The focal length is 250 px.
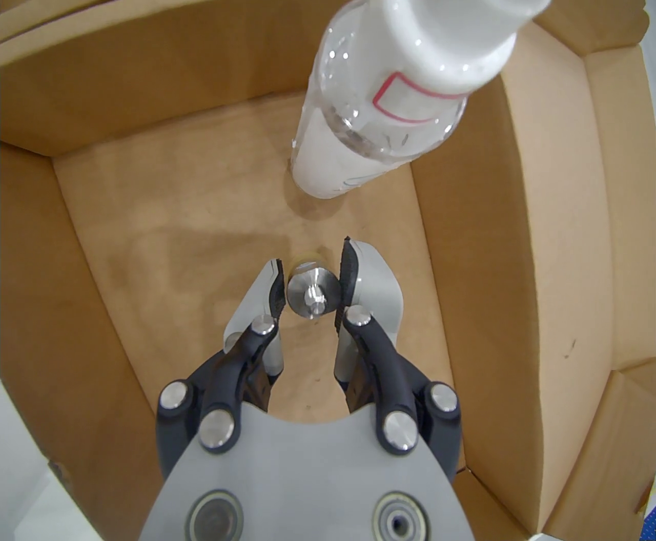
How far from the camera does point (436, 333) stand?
17.6cm

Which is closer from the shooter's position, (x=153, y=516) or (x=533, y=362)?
(x=153, y=516)

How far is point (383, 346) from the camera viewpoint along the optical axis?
7.8cm

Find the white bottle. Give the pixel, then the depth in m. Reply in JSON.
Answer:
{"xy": [379, 102], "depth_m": 0.048}

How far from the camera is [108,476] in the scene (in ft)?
0.341

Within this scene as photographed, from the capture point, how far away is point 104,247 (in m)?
0.135

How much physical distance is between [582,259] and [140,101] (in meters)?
0.263

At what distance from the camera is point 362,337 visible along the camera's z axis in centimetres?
8.2

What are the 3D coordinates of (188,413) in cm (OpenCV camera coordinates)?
(-3.6, 4.2, 6.5)

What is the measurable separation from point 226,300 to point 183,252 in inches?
1.49

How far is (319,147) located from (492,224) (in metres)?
0.094

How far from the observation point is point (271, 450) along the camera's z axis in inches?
2.12

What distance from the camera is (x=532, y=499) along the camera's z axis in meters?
0.134

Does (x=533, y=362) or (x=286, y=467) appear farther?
(x=533, y=362)

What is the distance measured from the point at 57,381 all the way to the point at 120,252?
0.069 metres

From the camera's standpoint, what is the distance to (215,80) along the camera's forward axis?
4.45 inches

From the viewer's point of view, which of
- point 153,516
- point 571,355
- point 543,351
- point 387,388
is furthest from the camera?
point 571,355

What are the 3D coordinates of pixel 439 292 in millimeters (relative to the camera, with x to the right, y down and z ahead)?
(84, 23, 169)
